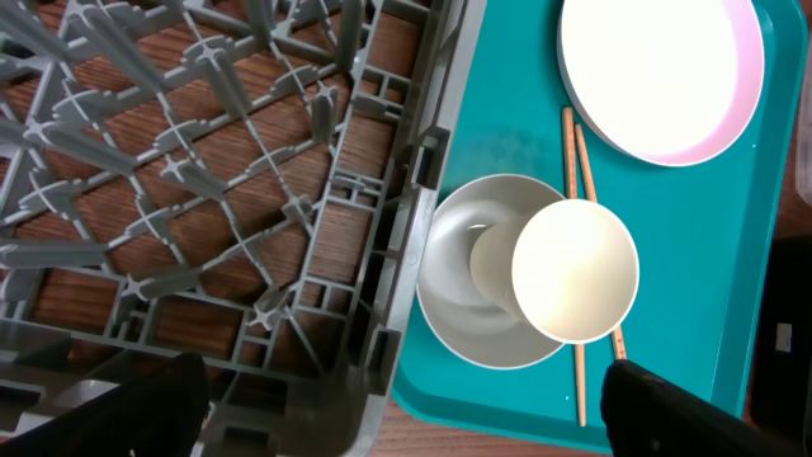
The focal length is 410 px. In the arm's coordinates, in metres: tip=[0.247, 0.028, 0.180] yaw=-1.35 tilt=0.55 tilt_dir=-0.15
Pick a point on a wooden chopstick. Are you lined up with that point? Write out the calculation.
Wooden chopstick: at (618, 343)
Going straight down, the gripper lands at: (345, 294)
Gap right in the picture ≈ 0.210 m
Gap up in the picture ≈ -0.040 m
Picture right, in the arm's axes = (cos(yaw), sin(yaw)) = (cos(-1.35), sin(-1.35)) = (0.219, -0.976)
Picture up, in the arm's axes = (-sin(yaw), cos(yaw)) = (0.976, 0.219)
Move = gap right * picture right + gap up * picture up = 0.210 * (0.219, -0.976) + (-0.040) * (0.976, 0.219) = (0.007, -0.214) m
Goal = tip + move = (0.247, 0.028) + (0.007, -0.214) = (0.254, -0.186) m
Length of the move = sqrt(0.007^2 + (-0.214)^2) = 0.214 m
Lined up (within 0.02 m)? 0.214 >= 0.02, so no
